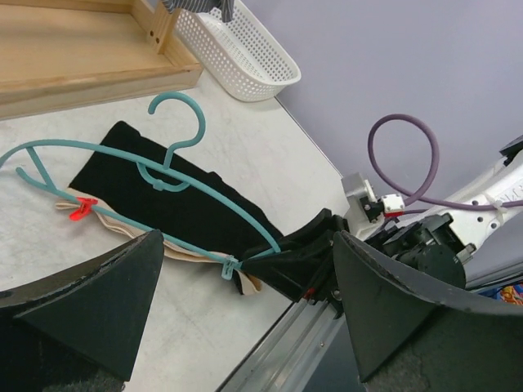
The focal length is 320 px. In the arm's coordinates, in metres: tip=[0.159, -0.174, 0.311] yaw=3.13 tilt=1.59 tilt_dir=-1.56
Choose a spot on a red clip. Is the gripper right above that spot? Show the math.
Red clip: at (84, 210)
Spot straight below the gripper: (104, 366)
Offset right in the picture ≈ -0.083 m
Offset up in the picture ≈ 0.165 m
Picture right, in the arm's axes = (cos(yaw), sin(yaw)) = (cos(3.13), sin(3.13)) = (-1.000, 0.012)
Picture up, in the arm's axes = (-sin(yaw), cos(yaw)) = (-0.012, -1.000)
Move = offset right × picture right + offset up × picture up = -0.083 × (-1.000, 0.012) + 0.165 × (-0.012, -1.000) = (0.081, -0.166) m
Goal = tip + move = (0.159, -0.174) + (0.081, -0.166) = (0.240, -0.340) m
Length of the move = √(0.081² + (-0.166)²) = 0.185 m
Lined up (within 0.02 m)? 0.185 ≥ 0.02, so no
